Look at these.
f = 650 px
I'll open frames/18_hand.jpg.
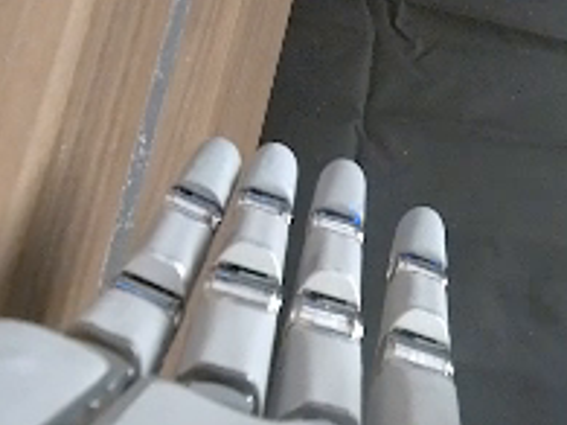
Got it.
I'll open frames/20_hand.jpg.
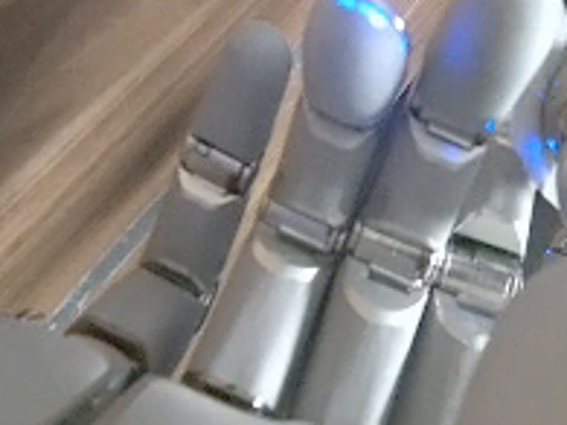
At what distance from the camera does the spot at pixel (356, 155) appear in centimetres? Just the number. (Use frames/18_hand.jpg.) 58.7
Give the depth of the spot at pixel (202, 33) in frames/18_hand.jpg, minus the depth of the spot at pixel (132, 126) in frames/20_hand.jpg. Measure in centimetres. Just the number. 11.8
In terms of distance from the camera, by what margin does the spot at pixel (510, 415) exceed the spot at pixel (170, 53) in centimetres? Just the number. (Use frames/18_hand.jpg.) 24.1
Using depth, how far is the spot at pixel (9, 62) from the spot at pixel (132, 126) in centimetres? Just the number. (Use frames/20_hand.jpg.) 6.2
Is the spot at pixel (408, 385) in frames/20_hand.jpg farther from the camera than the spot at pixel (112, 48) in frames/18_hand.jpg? no
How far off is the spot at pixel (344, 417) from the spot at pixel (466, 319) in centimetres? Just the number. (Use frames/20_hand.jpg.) 2.8
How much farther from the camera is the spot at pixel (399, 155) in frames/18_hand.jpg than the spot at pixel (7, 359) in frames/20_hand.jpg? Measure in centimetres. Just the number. 50.6
